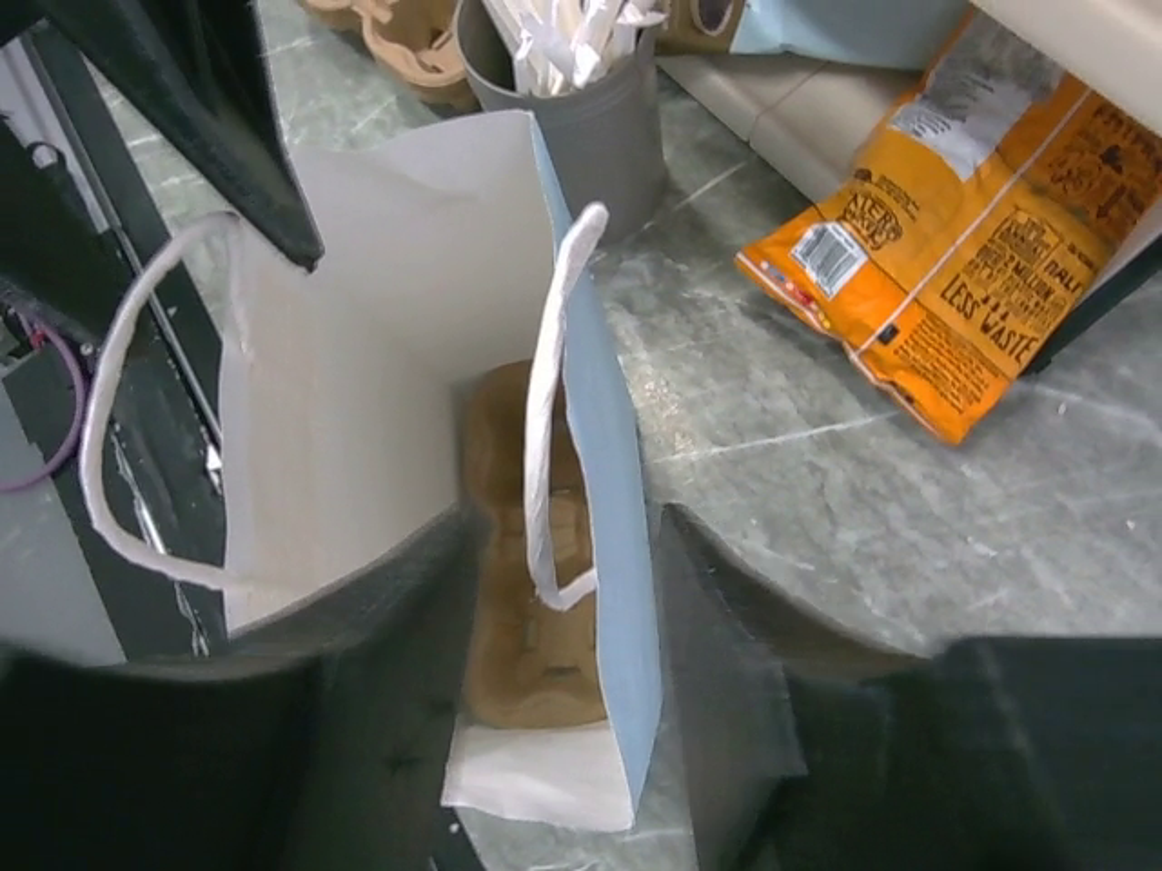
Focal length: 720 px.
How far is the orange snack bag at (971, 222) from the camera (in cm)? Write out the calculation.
Real size ≈ 15.1 cm
Edges: (871, 138), (1071, 306)
Size in pixels = √((1071 − 871)² + (306 − 138)²) = 261 px
Depth = focal length × real size / size in pixels = 720 × 15.1 / 261 = 41.7 cm
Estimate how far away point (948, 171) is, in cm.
40.9
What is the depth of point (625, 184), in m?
0.454
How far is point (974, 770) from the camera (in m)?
0.034
